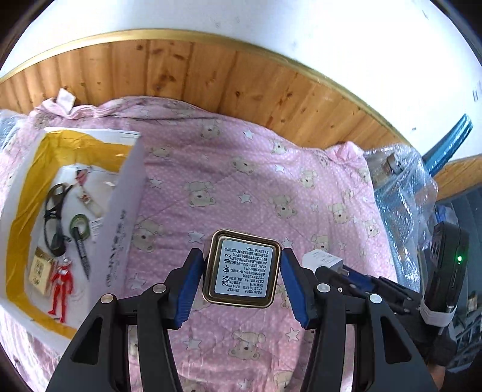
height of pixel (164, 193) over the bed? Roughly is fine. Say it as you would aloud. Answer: Zero centimetres.
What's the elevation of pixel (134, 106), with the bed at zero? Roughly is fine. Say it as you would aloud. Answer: Five centimetres.
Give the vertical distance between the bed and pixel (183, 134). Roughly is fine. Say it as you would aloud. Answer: Two centimetres.
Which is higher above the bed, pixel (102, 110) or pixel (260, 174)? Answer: Pixel (102, 110).
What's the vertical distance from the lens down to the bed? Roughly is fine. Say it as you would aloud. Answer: Thirty centimetres.
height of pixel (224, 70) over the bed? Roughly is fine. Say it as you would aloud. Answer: Fifteen centimetres.
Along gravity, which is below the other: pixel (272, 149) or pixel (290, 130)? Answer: Pixel (272, 149).
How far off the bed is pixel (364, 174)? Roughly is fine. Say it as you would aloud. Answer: Five centimetres.
